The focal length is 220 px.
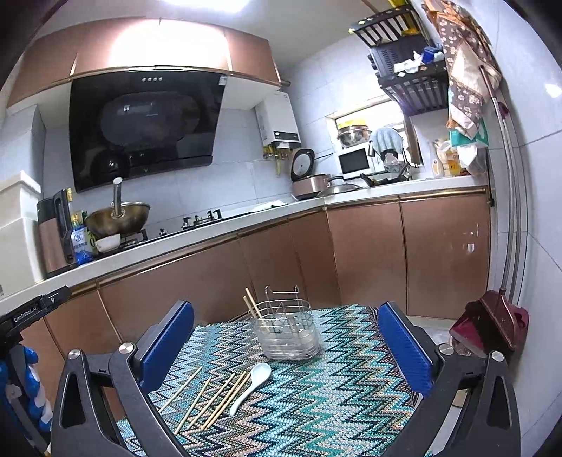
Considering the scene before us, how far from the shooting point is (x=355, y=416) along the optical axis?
0.843 ft

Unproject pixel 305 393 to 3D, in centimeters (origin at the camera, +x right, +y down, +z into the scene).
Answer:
(3.8, 30.1, 34.3)

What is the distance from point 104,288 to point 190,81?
1029 mm

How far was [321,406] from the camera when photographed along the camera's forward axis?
11.94 inches

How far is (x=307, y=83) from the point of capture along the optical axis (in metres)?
1.605

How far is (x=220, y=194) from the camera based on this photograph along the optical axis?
4.522ft

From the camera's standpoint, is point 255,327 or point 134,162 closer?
point 255,327

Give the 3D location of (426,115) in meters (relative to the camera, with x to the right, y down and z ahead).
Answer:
(0.956, -0.841, 1.056)

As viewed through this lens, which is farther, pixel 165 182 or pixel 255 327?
pixel 165 182

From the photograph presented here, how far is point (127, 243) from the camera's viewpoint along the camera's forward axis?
70.1cm

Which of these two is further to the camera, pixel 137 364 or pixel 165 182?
pixel 165 182

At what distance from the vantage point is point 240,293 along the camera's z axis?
2.723 ft

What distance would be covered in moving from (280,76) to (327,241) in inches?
69.88

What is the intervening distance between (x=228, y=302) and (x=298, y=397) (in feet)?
1.710

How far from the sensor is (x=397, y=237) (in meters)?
0.969

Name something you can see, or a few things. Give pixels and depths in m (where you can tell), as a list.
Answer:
- white spoon [255,383]: 0.387 m
- zigzag-patterned mat [334,397]: 0.317 m
- wire utensil holder [288,330]
- dark red dustpan [492,326]

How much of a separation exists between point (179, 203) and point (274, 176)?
809 millimetres

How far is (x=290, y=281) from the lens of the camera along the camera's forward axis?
1029 mm
